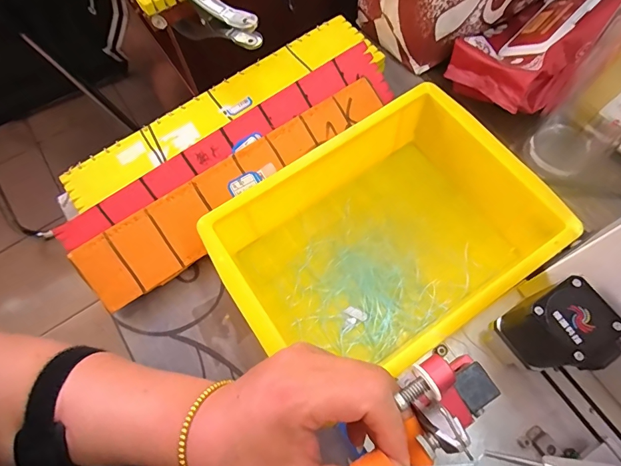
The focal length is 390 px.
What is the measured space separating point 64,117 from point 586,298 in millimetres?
1711

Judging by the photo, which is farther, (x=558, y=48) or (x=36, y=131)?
(x=36, y=131)

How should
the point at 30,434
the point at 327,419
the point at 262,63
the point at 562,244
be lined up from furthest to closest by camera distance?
the point at 262,63 > the point at 562,244 > the point at 30,434 > the point at 327,419

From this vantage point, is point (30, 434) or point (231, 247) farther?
point (231, 247)

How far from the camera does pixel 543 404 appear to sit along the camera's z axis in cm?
29.6

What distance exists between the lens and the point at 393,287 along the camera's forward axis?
1.142 feet

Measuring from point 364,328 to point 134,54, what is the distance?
56.95 inches

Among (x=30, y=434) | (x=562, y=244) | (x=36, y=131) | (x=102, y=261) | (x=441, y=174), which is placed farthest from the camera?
(x=36, y=131)

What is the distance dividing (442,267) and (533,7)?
1.067 feet

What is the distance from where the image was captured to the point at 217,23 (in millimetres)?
427

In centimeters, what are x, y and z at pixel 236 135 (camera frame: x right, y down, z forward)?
(-7.2, -9.6, 38.6)

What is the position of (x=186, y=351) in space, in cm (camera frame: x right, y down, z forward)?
(-10.9, 10.4, 34.8)

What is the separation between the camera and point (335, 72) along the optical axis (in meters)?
0.41

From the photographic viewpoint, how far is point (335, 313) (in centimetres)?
34.8

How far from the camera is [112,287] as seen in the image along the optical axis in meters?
0.35

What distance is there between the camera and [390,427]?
7.28 inches

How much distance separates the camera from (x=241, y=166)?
37.4 cm

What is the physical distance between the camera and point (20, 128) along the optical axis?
1.41 meters

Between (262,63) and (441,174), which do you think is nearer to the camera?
(441,174)

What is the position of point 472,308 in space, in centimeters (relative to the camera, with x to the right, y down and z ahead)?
(11.3, 5.3, 27.5)

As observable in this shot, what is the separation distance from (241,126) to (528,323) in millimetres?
297

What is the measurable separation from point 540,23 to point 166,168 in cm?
40.8

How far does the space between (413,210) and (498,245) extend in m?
0.08
